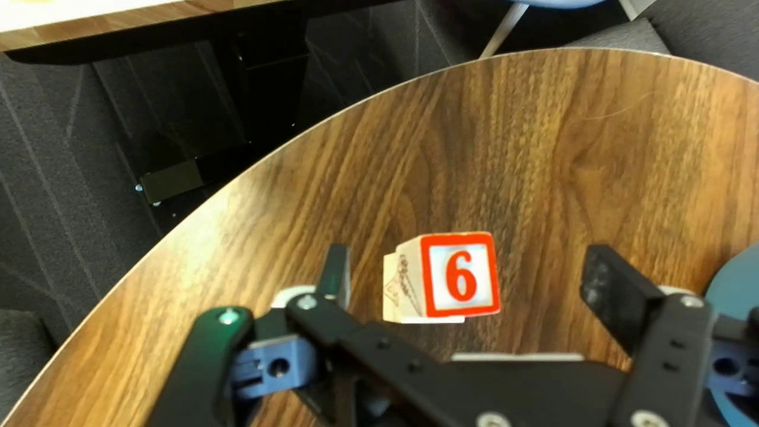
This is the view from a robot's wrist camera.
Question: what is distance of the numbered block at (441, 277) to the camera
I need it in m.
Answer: Approximately 0.156 m.

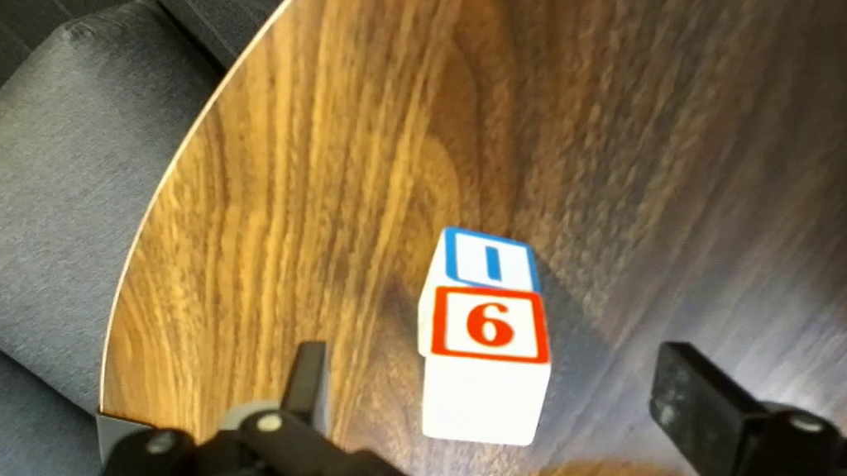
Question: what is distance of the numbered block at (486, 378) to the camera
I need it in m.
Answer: Approximately 0.151 m.

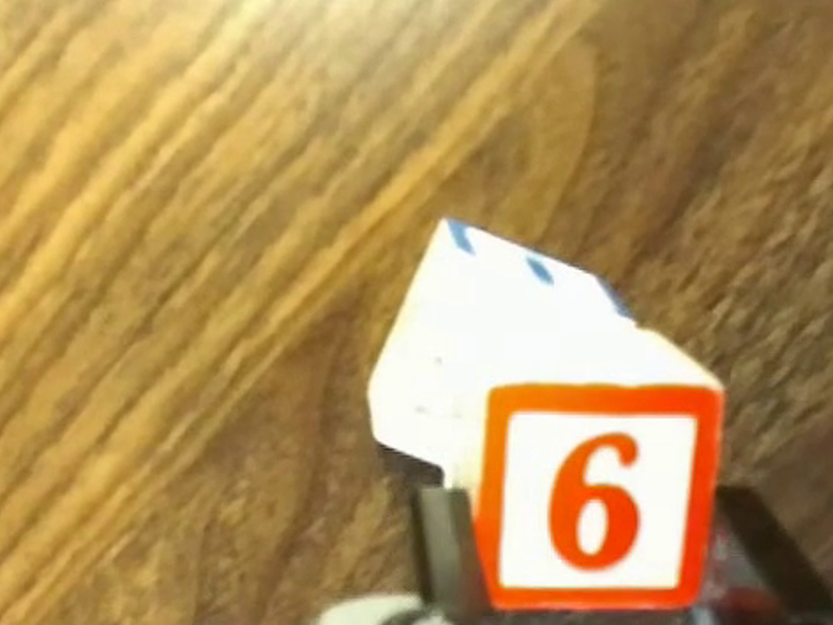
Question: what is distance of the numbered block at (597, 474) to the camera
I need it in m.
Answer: Approximately 0.160 m.

